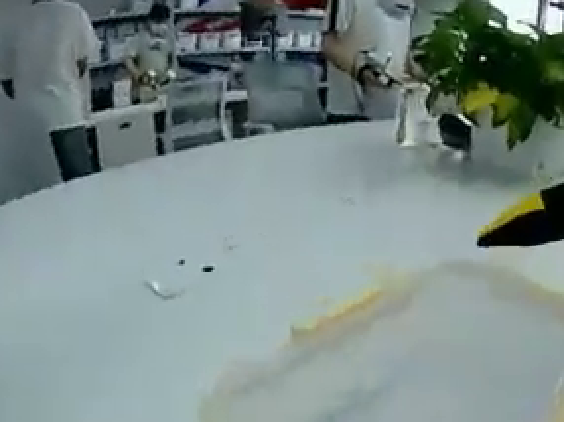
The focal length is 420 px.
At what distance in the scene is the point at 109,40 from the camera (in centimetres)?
444.2

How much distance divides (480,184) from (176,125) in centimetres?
281.6

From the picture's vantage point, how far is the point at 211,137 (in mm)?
3335

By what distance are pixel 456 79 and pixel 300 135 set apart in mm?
591

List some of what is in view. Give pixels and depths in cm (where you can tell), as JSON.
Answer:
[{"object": "clear plastic food container", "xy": [415, 421]}, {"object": "white round table", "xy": [62, 312], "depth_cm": 34.3}]

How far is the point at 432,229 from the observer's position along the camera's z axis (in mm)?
474

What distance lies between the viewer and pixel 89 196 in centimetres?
72.1

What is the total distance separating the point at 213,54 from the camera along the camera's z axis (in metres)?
4.93

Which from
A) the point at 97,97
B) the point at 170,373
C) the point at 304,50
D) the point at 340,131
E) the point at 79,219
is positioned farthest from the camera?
the point at 304,50

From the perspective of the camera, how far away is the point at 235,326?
30.7 cm

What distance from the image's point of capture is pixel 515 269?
14.50 inches

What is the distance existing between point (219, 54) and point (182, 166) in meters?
4.53

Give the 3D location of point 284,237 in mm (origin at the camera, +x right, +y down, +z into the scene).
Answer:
(3, 30, 468)

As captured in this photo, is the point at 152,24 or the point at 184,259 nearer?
the point at 184,259

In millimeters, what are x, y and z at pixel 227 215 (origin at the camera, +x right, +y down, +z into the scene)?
(-72, 5, 549)

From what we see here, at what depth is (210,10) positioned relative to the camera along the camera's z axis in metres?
4.85

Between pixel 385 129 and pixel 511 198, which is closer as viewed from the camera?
pixel 511 198

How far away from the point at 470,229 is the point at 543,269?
117mm
